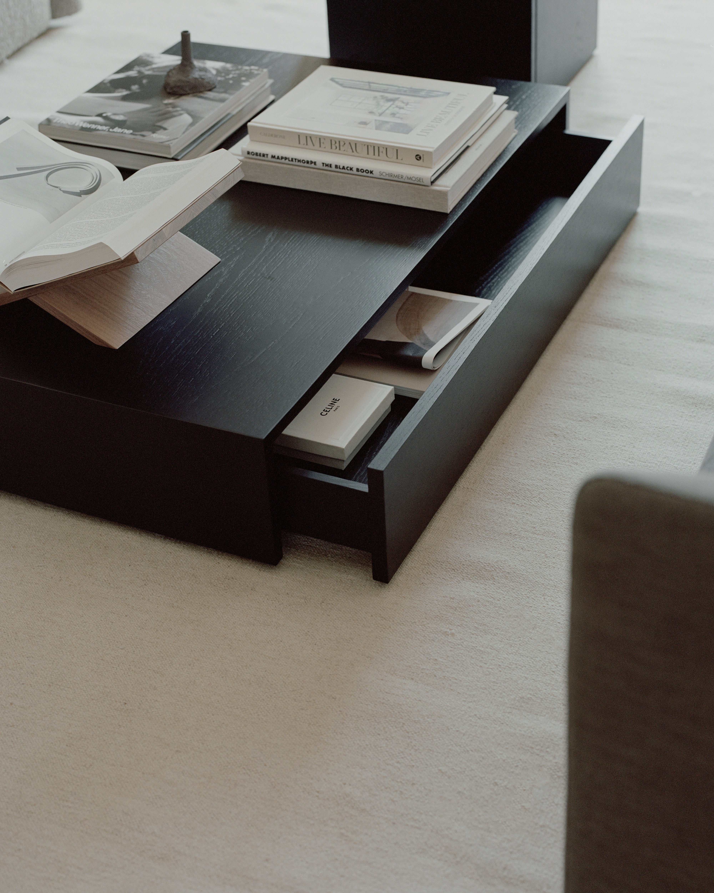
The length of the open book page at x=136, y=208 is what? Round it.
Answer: approx. 0.3m
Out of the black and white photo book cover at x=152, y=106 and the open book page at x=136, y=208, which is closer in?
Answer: the open book page
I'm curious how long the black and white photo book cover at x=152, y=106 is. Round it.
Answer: approx. 0.4m
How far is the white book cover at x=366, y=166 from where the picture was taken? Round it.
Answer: approx. 2.3m
